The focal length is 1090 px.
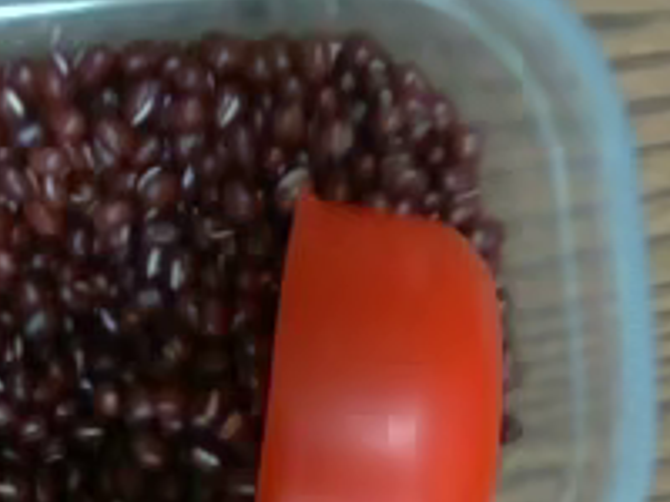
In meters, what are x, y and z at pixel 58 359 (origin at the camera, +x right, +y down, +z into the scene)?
(-0.043, 0.017, 0.167)

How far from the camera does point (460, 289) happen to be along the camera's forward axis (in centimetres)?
14.3

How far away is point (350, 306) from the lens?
0.137m

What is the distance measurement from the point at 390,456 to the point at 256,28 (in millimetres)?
78

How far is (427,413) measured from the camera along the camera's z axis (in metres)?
0.132

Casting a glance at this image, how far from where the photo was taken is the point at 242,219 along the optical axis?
17.3 centimetres

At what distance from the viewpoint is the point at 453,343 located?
13.7cm

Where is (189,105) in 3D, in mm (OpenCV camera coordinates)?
(-23, -22, 171)

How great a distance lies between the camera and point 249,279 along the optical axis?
0.173 meters

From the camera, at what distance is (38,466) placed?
16.6 centimetres

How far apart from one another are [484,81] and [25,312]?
0.085m

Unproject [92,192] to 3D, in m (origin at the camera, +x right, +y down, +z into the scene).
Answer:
(-0.038, -0.009, 0.168)

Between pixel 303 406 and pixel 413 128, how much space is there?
6.7 cm

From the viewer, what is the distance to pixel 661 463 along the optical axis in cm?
24.5

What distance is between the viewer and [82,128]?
16.8 cm
